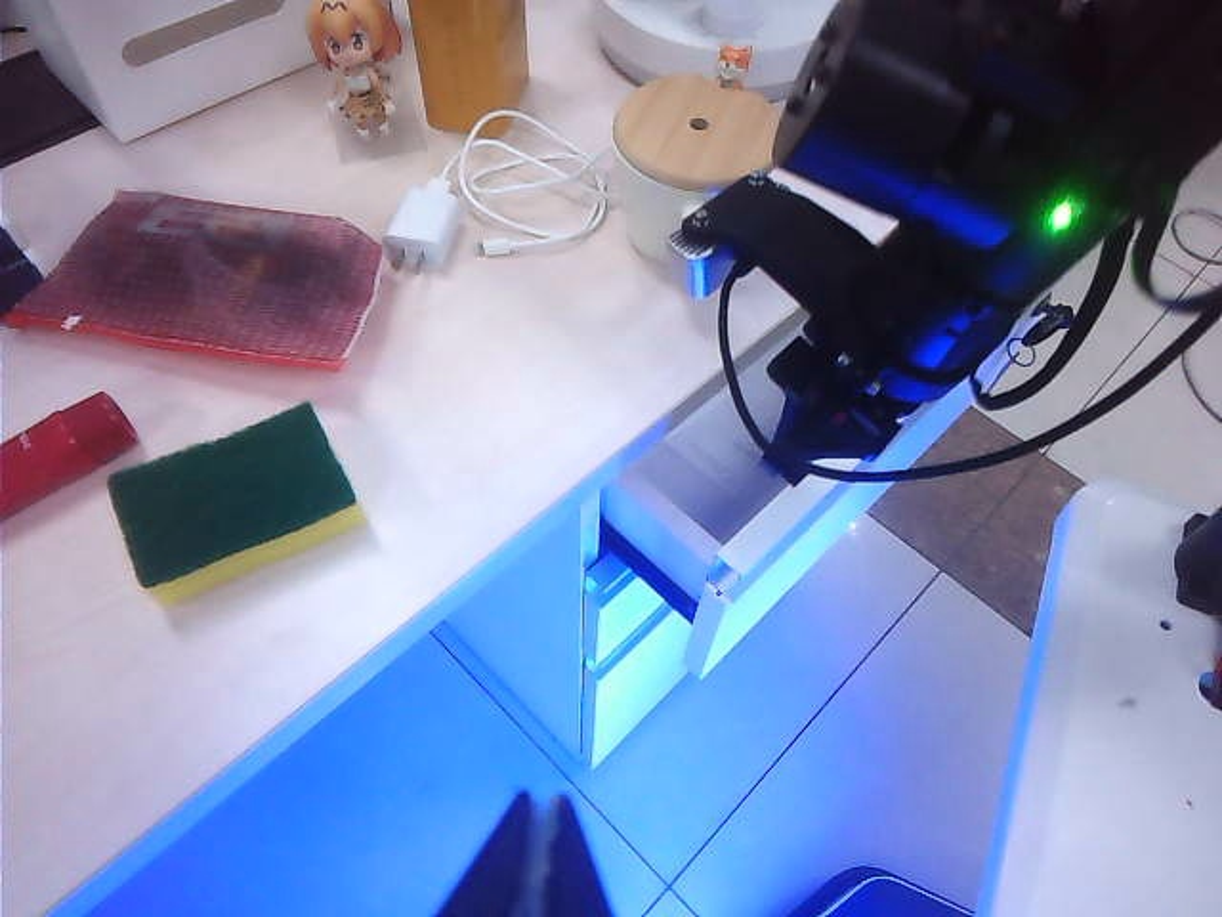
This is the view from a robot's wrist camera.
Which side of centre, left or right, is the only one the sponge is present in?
left
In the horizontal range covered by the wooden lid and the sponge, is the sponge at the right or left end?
left
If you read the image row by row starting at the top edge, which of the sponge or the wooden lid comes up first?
the wooden lid
